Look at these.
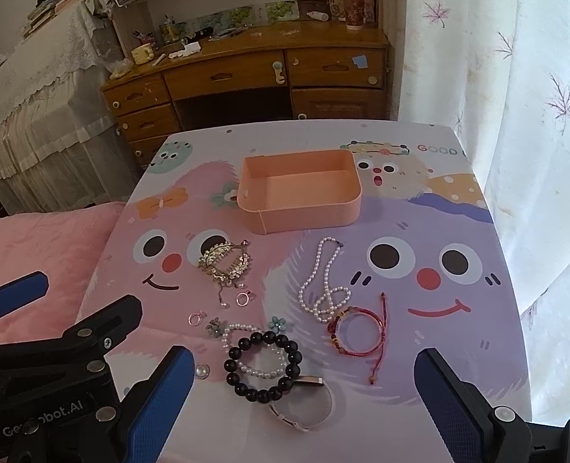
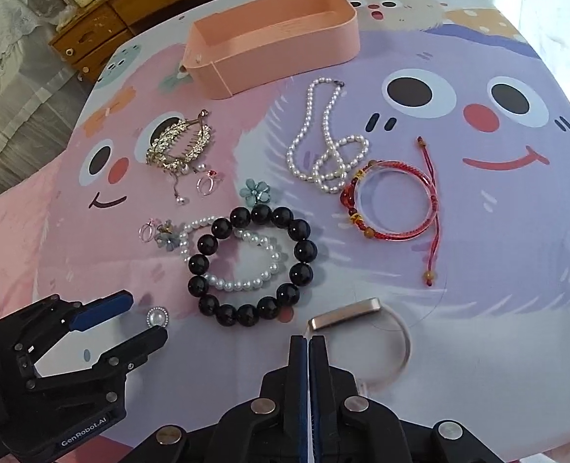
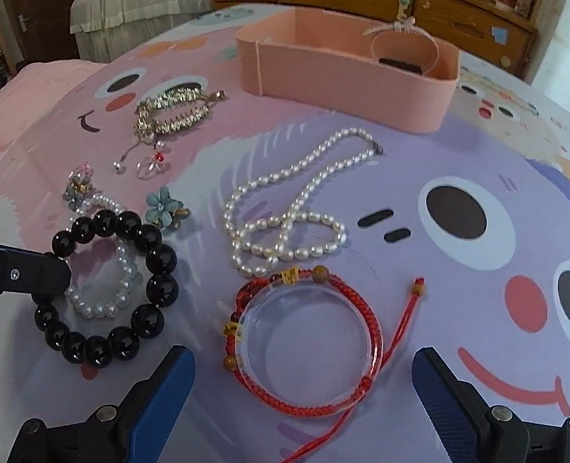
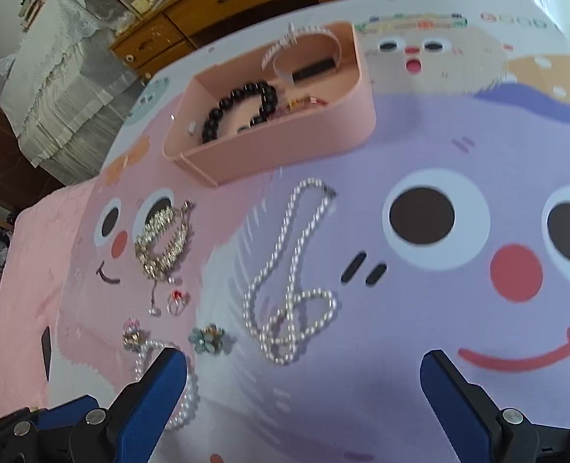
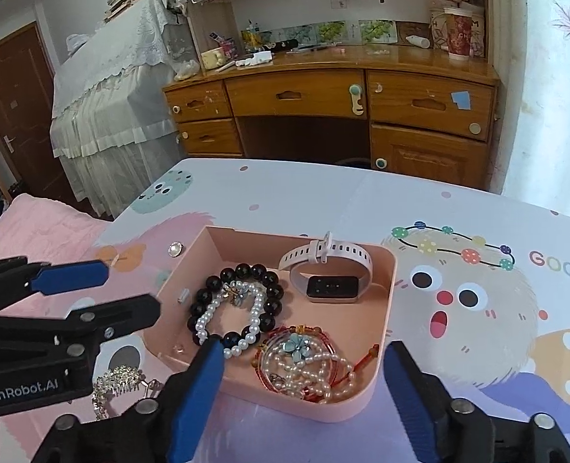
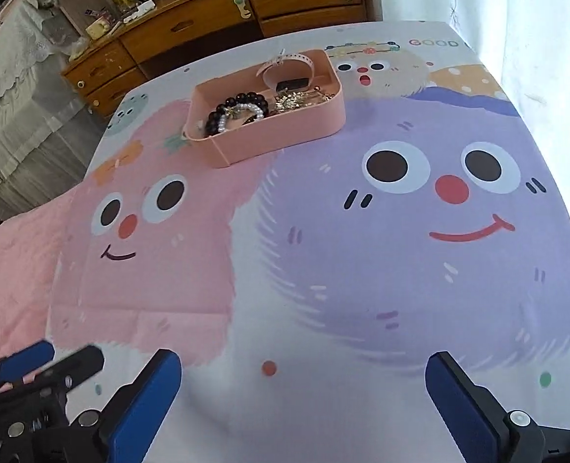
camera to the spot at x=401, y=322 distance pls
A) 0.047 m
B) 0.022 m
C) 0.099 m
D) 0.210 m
D
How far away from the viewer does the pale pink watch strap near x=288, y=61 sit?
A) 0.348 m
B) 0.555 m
A
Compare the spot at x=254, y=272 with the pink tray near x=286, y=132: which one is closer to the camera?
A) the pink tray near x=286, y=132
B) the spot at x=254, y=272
B
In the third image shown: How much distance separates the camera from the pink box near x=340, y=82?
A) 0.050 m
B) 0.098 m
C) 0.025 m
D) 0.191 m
D
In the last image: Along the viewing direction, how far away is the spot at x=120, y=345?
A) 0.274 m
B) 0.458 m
A
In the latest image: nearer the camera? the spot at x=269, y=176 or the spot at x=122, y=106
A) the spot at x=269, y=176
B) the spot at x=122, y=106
A
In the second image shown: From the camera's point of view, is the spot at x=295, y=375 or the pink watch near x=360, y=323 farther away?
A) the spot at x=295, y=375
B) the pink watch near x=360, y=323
B
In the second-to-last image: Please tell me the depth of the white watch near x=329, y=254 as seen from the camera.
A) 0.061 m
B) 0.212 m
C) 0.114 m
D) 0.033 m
B
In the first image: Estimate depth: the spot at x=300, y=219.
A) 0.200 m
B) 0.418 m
B
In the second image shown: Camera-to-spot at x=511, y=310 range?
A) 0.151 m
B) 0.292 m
A
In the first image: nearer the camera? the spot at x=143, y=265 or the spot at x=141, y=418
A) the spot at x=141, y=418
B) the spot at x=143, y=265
A
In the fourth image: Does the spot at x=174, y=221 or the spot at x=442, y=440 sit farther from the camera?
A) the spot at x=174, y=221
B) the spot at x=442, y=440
A
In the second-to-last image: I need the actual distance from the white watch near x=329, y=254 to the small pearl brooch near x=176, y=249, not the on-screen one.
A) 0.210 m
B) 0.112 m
A
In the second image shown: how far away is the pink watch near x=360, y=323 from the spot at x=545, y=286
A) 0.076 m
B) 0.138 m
B
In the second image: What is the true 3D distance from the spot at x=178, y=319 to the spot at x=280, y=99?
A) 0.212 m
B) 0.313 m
A
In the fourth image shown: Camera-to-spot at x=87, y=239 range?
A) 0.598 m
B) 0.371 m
B
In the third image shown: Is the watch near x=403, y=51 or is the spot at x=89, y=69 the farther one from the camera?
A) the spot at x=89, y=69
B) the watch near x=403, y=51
A
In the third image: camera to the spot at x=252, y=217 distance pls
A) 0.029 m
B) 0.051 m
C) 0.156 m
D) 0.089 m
C
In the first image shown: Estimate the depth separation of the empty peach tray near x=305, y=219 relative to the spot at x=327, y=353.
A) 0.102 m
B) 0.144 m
A
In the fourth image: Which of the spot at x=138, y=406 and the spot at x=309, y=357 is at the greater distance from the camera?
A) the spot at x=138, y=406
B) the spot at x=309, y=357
B
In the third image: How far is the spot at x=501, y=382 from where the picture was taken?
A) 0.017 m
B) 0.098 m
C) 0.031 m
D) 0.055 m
B
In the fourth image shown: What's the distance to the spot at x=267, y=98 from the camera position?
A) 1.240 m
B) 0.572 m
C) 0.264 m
C
